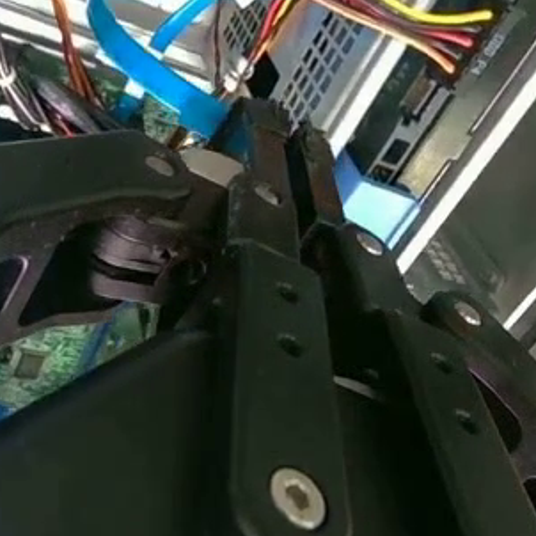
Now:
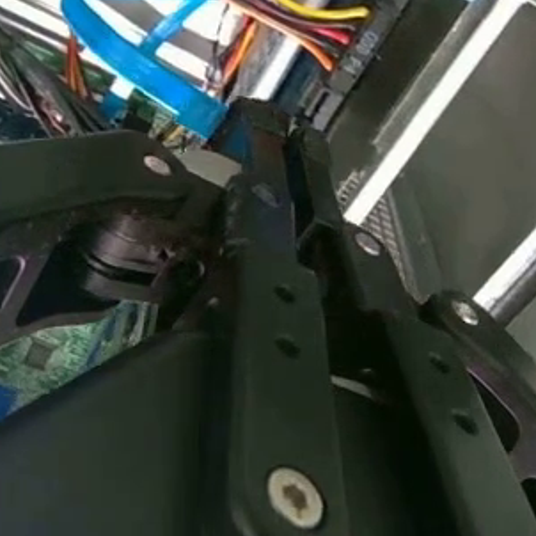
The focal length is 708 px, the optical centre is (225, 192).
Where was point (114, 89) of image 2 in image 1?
[128, 91]
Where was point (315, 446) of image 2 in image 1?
on the gripper
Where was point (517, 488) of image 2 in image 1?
on the gripper
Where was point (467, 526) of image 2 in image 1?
on the gripper
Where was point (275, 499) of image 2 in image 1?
on the gripper
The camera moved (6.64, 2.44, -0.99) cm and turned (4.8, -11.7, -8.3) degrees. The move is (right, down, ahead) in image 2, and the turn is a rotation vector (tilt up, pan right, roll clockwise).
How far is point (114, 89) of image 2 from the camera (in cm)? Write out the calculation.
Same point in image 1: (128, 91)
Lens distortion: small
Corrected for the turn = (128, 91) rotated by (-4.8, 11.7, 8.3) degrees = (284, 149)
Shift in x = 284 - 114 = 170 px
Pixels from centre = 284 - 225 = 59 px
Depth = (focal length * move right - pixels from centre * move ahead) / shift = (708 * 6.64 - 59 * (-0.99)) / 170 = (4701.12 - (-58.41)) / 170 = 4759.53 / 170 = 28.0 cm
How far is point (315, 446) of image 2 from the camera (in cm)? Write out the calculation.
Same point in image 1: it moves with the camera, so can't triangulate
Estimated depth ≈ 6.8 cm
